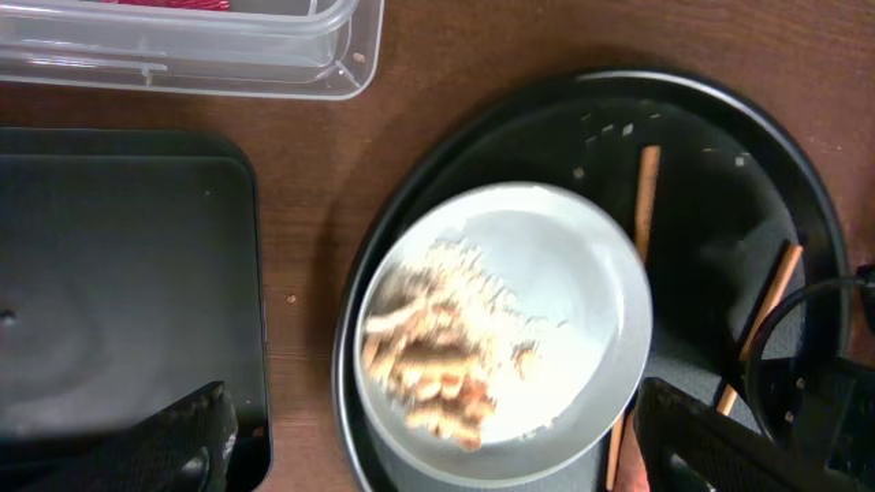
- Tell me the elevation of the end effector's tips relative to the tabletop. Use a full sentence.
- To bring its tips level with the tabletop, the hand must descend 17.7 cm.
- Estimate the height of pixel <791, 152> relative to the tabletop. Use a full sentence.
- Measured up from the tabletop, pixel <791, 152> is at 1.8 cm.
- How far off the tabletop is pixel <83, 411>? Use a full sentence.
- Pixel <83, 411> is 0.0 cm above the tabletop.
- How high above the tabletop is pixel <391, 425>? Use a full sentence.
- Pixel <391, 425> is 1.5 cm above the tabletop.
